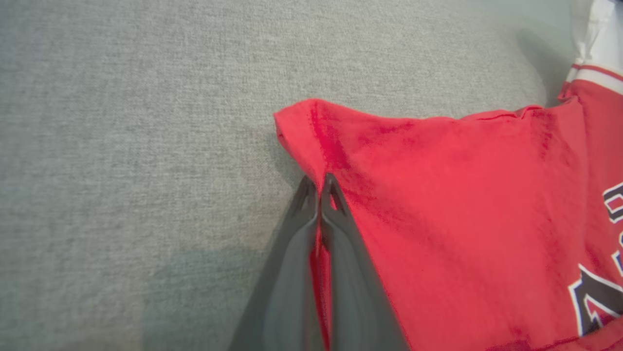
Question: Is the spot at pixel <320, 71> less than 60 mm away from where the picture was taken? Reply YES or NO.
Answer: NO.

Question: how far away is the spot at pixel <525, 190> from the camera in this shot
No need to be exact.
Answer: 137 mm.

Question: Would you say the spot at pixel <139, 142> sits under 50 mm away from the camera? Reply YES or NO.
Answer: NO.

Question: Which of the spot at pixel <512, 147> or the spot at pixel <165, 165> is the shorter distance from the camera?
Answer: The spot at pixel <165, 165>.

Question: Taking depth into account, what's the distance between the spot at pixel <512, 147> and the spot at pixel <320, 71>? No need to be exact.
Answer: 129 mm.

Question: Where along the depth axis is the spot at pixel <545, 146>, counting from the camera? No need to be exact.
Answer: 154 mm.

